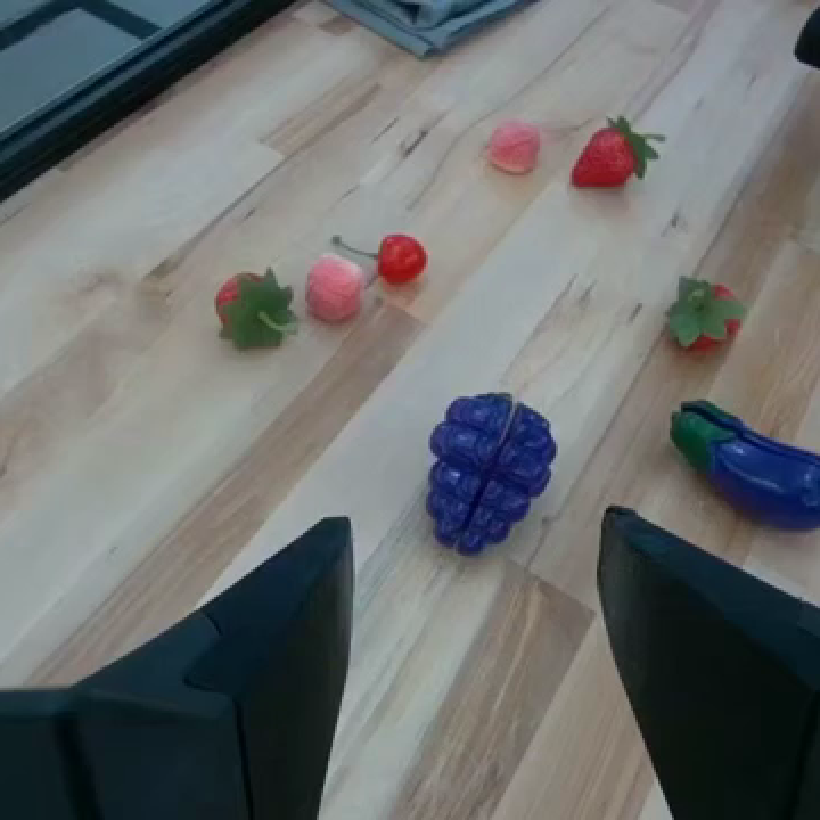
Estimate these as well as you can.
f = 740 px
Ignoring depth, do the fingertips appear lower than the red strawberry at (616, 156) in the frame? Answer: yep
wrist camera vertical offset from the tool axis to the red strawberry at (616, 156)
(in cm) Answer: up by 5.3
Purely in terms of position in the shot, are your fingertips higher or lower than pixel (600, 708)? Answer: higher
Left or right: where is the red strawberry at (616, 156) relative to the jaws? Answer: right
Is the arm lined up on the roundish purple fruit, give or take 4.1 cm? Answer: nope
